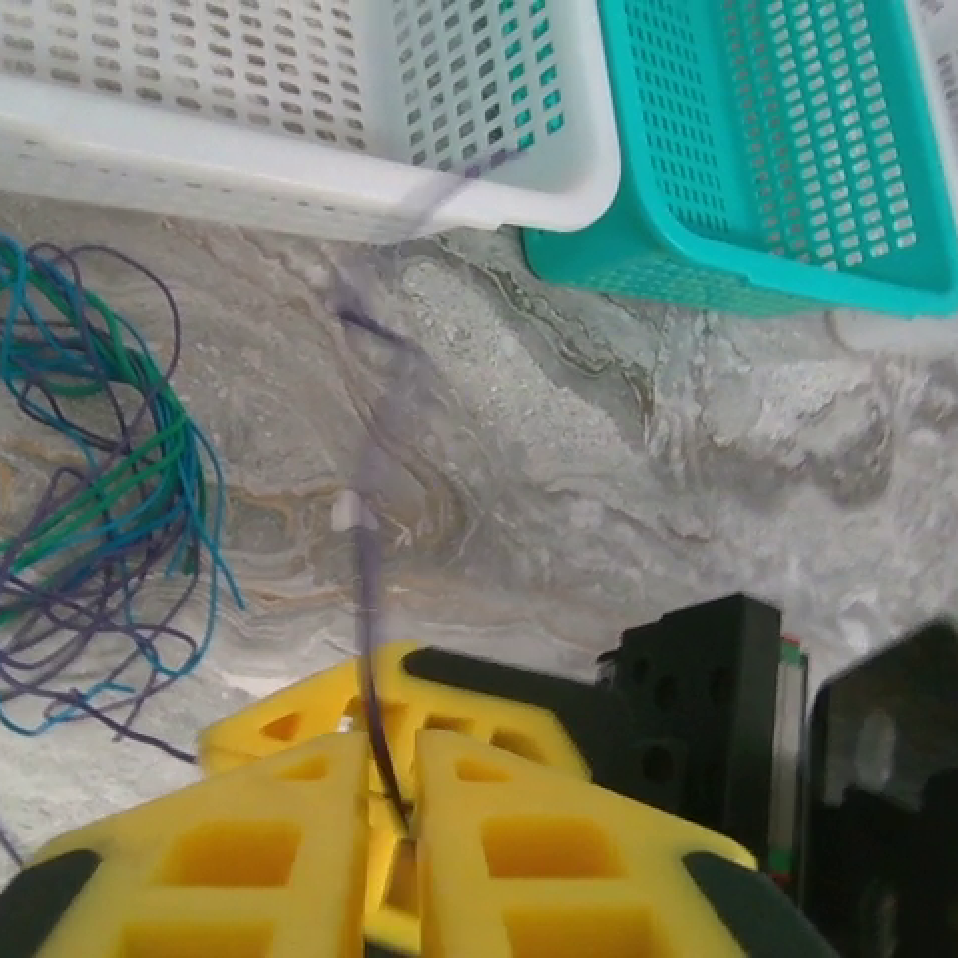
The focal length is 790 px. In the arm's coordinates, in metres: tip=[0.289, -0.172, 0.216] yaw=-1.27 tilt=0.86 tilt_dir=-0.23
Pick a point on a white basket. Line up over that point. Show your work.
White basket: pixel (278, 114)
Going straight down, the gripper lands at: (87, 723)
Error right in the image ≈ 0.053 m
Error up in the image ≈ 0.252 m
Image right, in the arm's axes = (cos(yaw), sin(yaw)) = (cos(-1.27), sin(-1.27)) = (0.296, -0.955)
Image up, in the arm's axes = (-sin(yaw), cos(yaw)) = (0.955, 0.296)
Move = error right · image right + error up · image up = 0.053 · (0.296, -0.955) + 0.252 · (0.955, 0.296) = (0.256, 0.024) m
Target = tip + move = (0.289, -0.172) + (0.256, 0.024) = (0.545, -0.148) m
Distance to move = √(0.256² + 0.024²) = 0.257 m
Lined up to begin with (within 0.02 m)? 0.257 ≥ 0.02, so no
